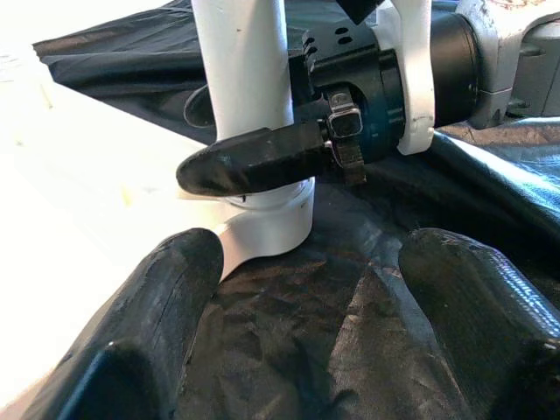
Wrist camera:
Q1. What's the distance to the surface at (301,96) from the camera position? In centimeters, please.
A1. 17 cm

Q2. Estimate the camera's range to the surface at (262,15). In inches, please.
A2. 5 in

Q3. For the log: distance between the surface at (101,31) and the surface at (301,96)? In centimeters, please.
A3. 51 cm

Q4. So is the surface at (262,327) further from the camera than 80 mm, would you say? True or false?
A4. true

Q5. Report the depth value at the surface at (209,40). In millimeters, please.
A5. 144 mm

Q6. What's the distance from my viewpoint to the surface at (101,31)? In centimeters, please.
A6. 53 cm

